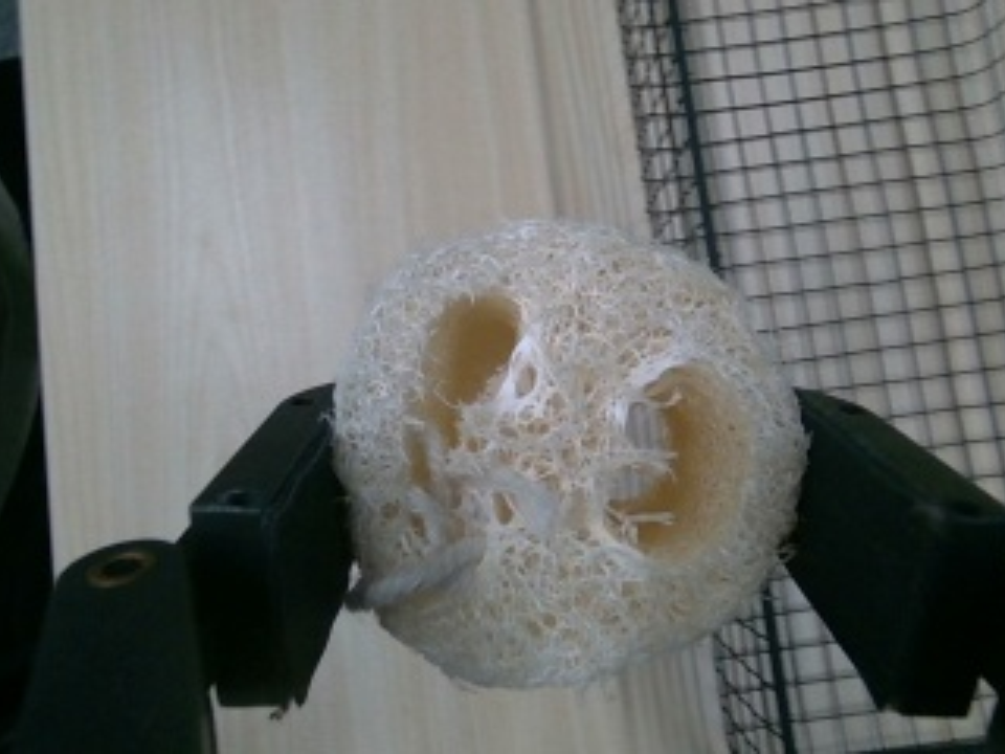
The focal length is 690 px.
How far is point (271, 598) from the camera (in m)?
0.067
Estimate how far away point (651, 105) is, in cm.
27.4
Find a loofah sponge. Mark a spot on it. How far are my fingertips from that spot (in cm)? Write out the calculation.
Where the fingertips would meet: pixel (552, 416), depth ≈ 11.2 cm
Loofah sponge: pixel (570, 447), depth ≈ 7.2 cm
Forward = object depth − fingertip depth = 7.2 − 11.2 = -4.0 cm
Right of the fingertips ≈ -0.1 cm
Down from the fingertips ≈ 0.1 cm
Total distance = √(forward² + right² + down²) = √((-4.0)² + (-0.1)² + 0.1²) = 4.0 cm
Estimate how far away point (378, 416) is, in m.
0.072
